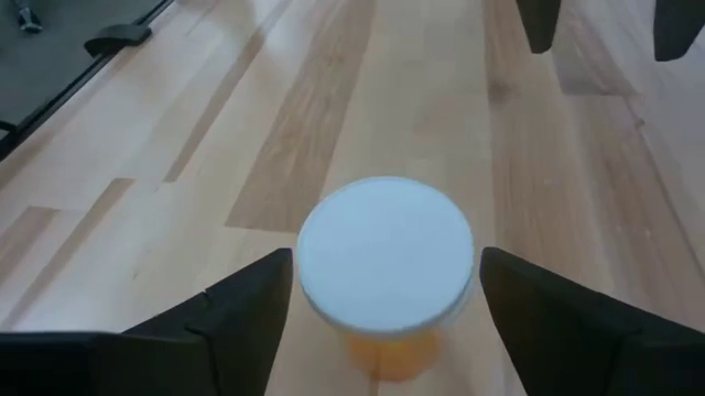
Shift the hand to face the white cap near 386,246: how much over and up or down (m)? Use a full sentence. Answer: The alignment correction needed for the white cap near 386,246 in the gripper frame is 0.002m left and 0.013m up.
